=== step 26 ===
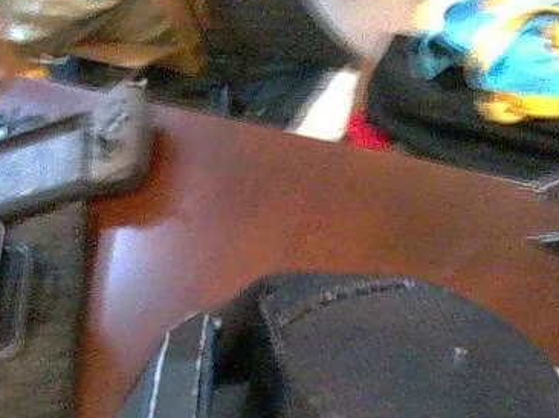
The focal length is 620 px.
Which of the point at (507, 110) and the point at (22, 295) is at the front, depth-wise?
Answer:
the point at (22, 295)
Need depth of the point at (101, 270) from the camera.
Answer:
about 0.437 m
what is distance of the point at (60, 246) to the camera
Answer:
about 0.443 m
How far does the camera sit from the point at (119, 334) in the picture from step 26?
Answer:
about 0.401 m
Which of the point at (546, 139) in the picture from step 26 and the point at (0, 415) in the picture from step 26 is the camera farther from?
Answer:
the point at (546, 139) in the picture from step 26
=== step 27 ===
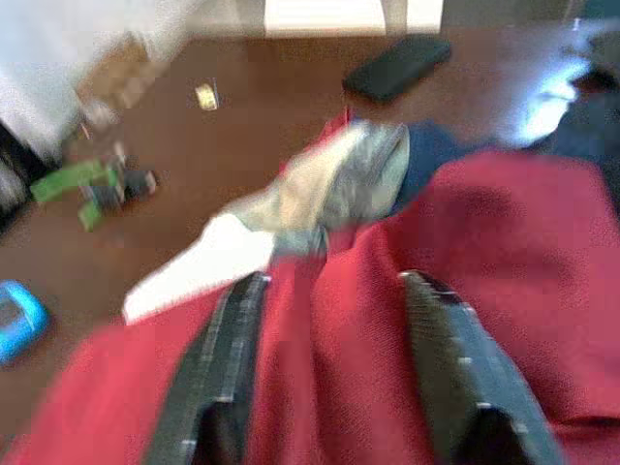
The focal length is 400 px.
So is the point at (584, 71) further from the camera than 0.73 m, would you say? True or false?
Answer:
false
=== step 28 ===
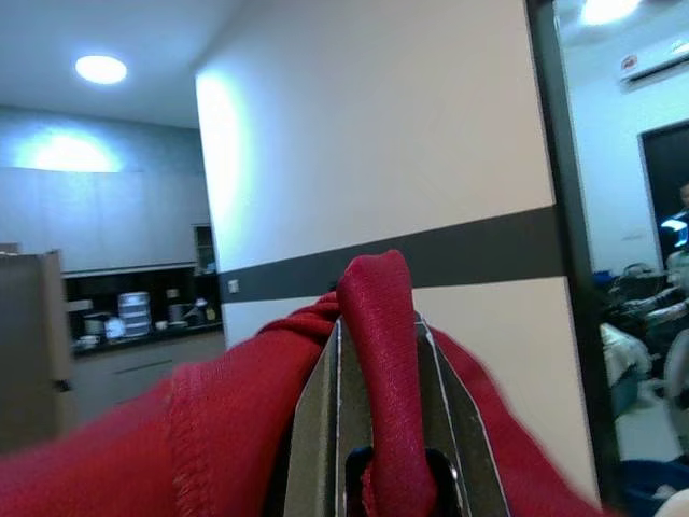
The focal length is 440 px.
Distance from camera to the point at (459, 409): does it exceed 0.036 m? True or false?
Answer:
true
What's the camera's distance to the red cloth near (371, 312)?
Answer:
about 0.081 m
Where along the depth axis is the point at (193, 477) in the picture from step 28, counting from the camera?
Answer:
about 0.068 m
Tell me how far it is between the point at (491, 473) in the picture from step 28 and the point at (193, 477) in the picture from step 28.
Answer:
about 0.045 m
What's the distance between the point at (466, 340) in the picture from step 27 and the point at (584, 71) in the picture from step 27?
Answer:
about 0.533 m
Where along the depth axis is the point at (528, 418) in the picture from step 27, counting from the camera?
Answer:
about 0.064 m
